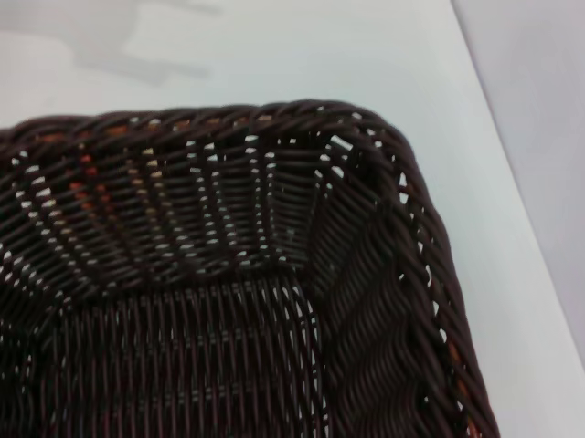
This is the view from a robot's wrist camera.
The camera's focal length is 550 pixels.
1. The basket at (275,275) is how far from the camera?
approximately 14.2 in
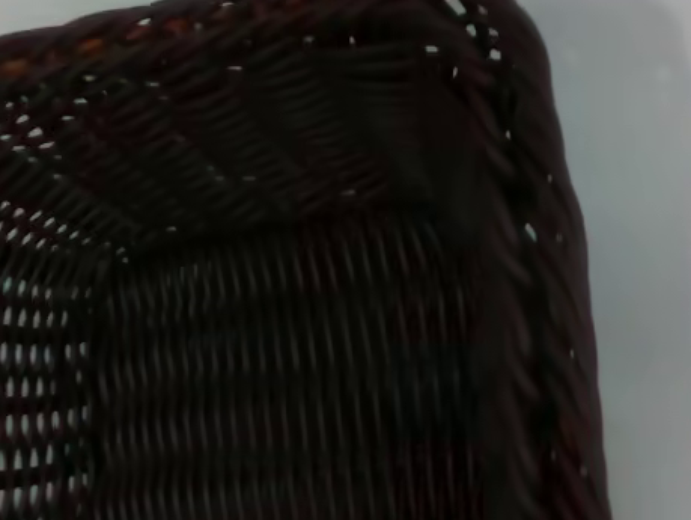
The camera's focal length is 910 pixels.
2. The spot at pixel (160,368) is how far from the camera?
approximately 14.1 in
